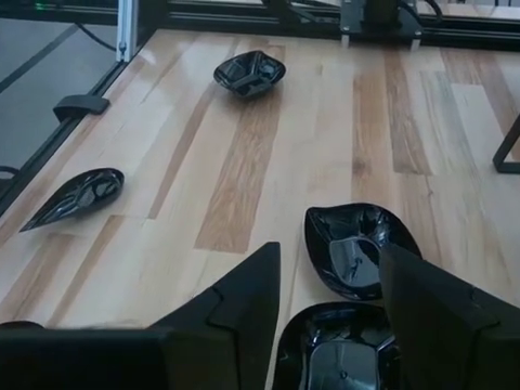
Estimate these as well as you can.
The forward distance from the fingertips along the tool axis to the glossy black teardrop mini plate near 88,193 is 8 in.
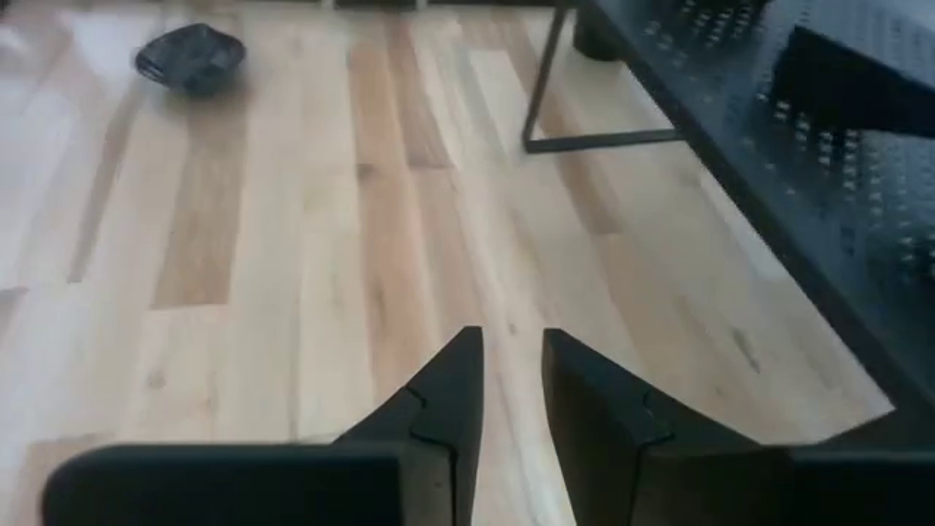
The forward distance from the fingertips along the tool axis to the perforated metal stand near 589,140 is 15 in.
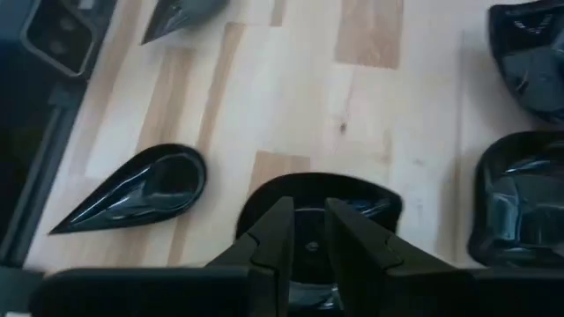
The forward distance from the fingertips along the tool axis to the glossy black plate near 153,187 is 3 in.
